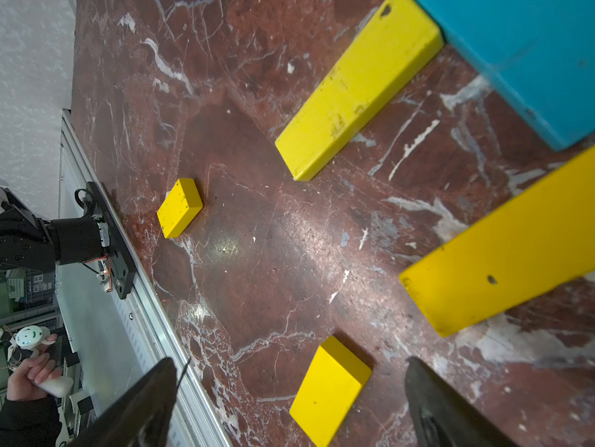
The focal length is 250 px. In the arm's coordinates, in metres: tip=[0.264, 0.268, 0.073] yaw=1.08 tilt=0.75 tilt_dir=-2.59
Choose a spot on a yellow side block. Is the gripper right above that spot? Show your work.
Yellow side block: pixel (578, 221)
Where the gripper would land: (361, 307)
Gap right in the picture ≈ 0.078 m
Gap up in the picture ≈ 0.054 m
Picture right, in the arm's axes = (cos(yaw), sin(yaw)) = (cos(1.08), sin(1.08)) = (0.471, 0.882)
Picture up, in the arm's axes = (-sin(yaw), cos(yaw)) = (-0.882, 0.471)
Move = gap right * picture right + gap up * picture up = 0.078 * (0.471, 0.882) + 0.054 * (-0.882, 0.471) = (-0.011, 0.094) m
New position = tip + move = (0.264, 0.268) + (-0.011, 0.094) = (0.253, 0.362) m
Distance to move = sqrt((-0.011)^2 + 0.094^2) = 0.095 m
Lined up (within 0.02 m)? 0.095 >= 0.02, so no
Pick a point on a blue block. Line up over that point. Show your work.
Blue block: pixel (563, 56)
Where the gripper would land: (361, 307)
Gap right in the picture ≈ 0.070 m
Gap up in the picture ≈ 0.103 m
Picture right, in the arm's axes = (cos(yaw), sin(yaw)) = (cos(1.08), sin(1.08)) = (0.471, 0.882)
Picture up, in the arm's axes = (-sin(yaw), cos(yaw)) = (-0.882, 0.471)
Move = gap right * picture right + gap up * picture up = 0.070 * (0.471, 0.882) + 0.103 * (-0.882, 0.471) = (-0.058, 0.110) m
New position = tip + move = (0.264, 0.268) + (-0.058, 0.110) = (0.206, 0.378) m
Distance to move = sqrt((-0.058)^2 + 0.110^2) = 0.124 m
Already lined up (within 0.02 m)? 0.124 >= 0.02, so no
